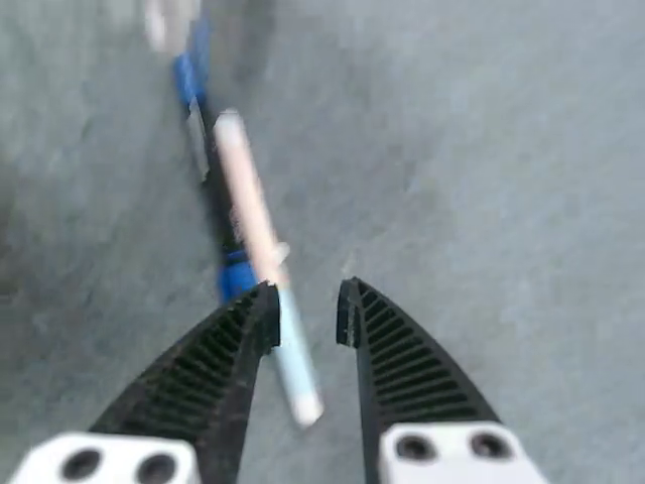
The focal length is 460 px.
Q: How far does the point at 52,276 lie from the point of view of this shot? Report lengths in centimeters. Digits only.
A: 18.0
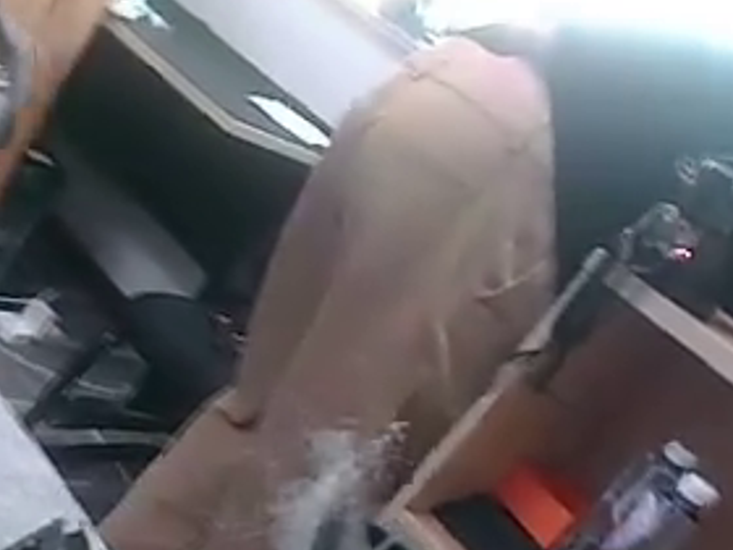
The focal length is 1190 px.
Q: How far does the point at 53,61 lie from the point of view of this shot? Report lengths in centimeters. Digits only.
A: 167.2
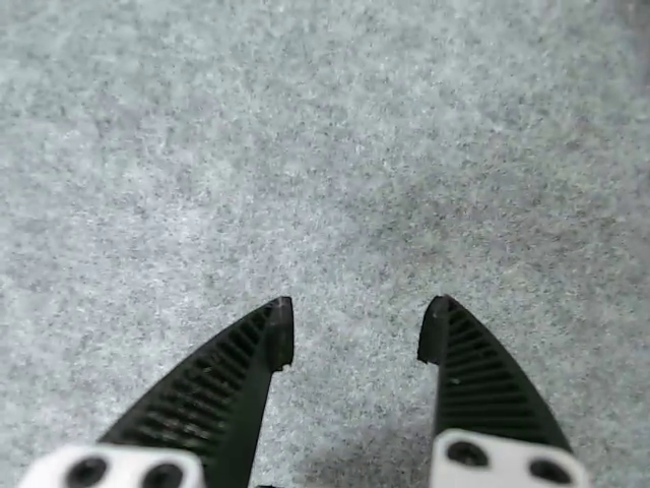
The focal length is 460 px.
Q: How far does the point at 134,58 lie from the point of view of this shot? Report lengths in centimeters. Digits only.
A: 14.8
